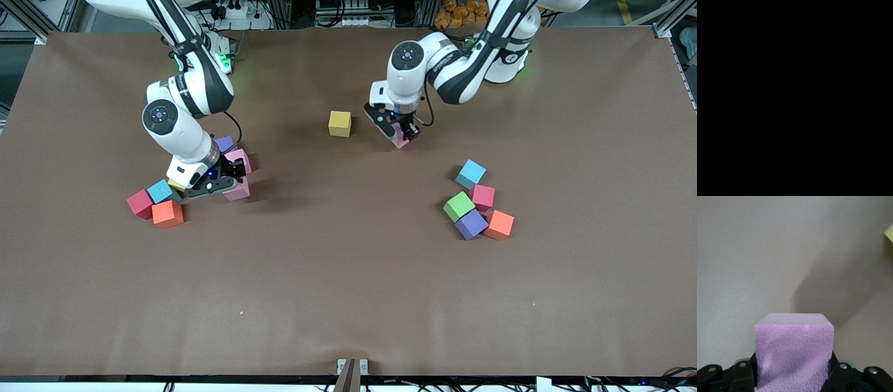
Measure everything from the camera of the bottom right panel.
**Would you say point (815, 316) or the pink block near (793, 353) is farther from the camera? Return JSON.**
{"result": "point (815, 316)"}

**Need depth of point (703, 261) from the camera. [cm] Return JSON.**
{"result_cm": 21.6}

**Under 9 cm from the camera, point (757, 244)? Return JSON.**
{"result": false}

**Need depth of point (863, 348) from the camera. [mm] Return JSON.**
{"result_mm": 226}

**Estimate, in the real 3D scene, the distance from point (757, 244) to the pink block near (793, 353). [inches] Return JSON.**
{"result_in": 5.8}

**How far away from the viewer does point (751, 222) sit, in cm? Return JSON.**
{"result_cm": 20.1}

